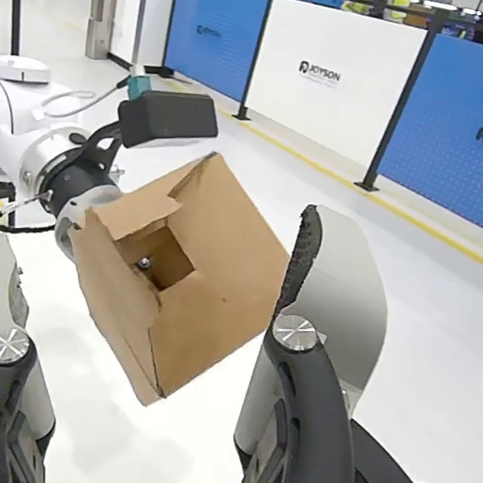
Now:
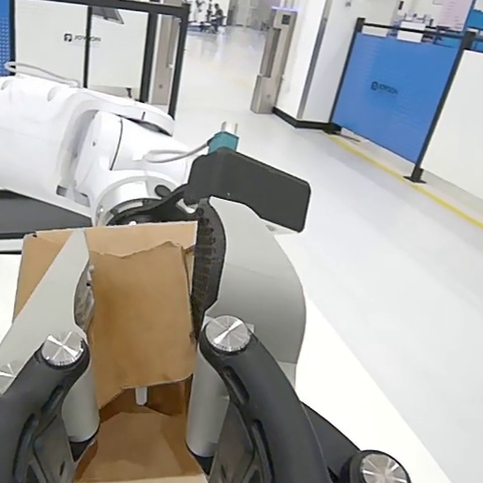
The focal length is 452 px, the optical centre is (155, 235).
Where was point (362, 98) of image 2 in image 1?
[189, 42]
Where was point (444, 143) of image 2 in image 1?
[261, 82]
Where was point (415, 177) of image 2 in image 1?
[241, 115]
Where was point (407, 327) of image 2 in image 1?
hidden
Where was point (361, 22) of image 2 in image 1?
out of view
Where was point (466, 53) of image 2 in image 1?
out of view
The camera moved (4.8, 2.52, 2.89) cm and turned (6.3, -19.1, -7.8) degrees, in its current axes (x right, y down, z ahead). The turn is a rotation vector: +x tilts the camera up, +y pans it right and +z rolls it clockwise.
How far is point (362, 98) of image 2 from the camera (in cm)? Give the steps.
In image 1: (189, 42)
Lens distortion: too large to triangulate
Depth ≈ 400.7 cm
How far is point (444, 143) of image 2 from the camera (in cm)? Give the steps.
In image 1: (261, 82)
Lens distortion: too large to triangulate
Depth ≈ 323.0 cm
